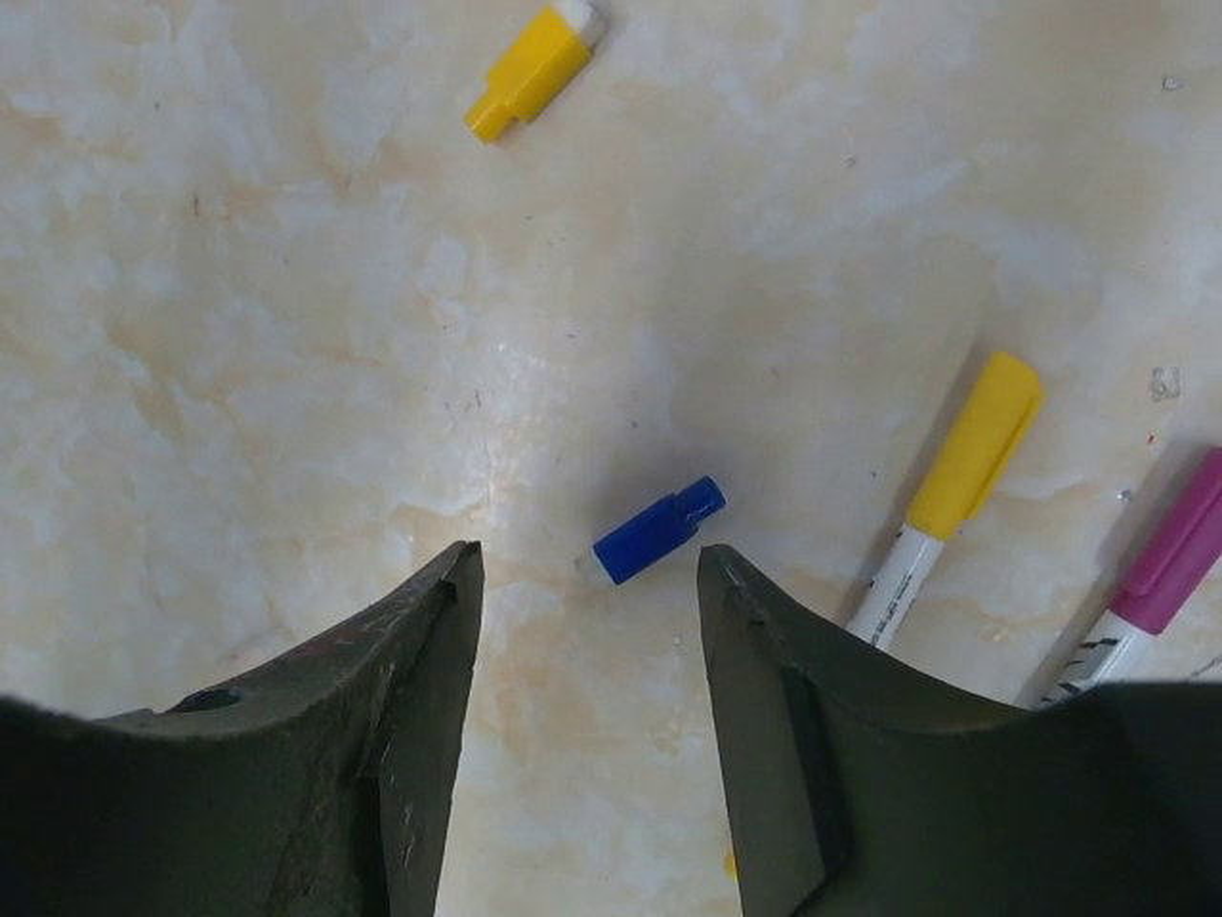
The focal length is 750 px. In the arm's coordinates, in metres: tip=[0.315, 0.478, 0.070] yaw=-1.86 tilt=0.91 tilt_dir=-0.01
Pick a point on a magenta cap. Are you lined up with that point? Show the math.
Magenta cap: at (1180, 553)
Spot straight below the gripper: (641, 546)
Error right in the picture ≈ 0.113 m
Error up in the picture ≈ 0.003 m
Picture right, in the arm's axes = (cos(yaw), sin(yaw)) = (cos(-1.86), sin(-1.86)) = (-0.285, -0.958)
Picture up, in the arm's axes = (-sin(yaw), cos(yaw)) = (0.958, -0.285)
Move = error right × picture right + error up × picture up = 0.113 × (-0.285, -0.958) + 0.003 × (0.958, -0.285) = (-0.029, -0.109) m
Goal = tip + move = (0.315, 0.478) + (-0.029, -0.109) = (0.286, 0.369) m
Distance to move = √((-0.029)² + (-0.109)²) = 0.113 m
Lined up (within 0.02 m)? 0.113 ≥ 0.02, so no
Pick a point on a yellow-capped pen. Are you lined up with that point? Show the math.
Yellow-capped pen: at (999, 411)
Spot straight below the gripper: (641, 546)
Error right in the picture ≈ 0.078 m
Error up in the picture ≈ 0.032 m
Picture right, in the arm's axes = (cos(yaw), sin(yaw)) = (cos(-1.86), sin(-1.86)) = (-0.285, -0.958)
Picture up, in the arm's axes = (-sin(yaw), cos(yaw)) = (0.958, -0.285)
Move = error right × picture right + error up × picture up = 0.078 × (-0.285, -0.958) + 0.032 × (0.958, -0.285) = (0.008, -0.084) m
Goal = tip + move = (0.315, 0.478) + (0.008, -0.084) = (0.323, 0.394) m
Distance to move = √(0.008² + (-0.084)²) = 0.084 m
Lined up (within 0.02 m)? 0.084 ≥ 0.02, so no
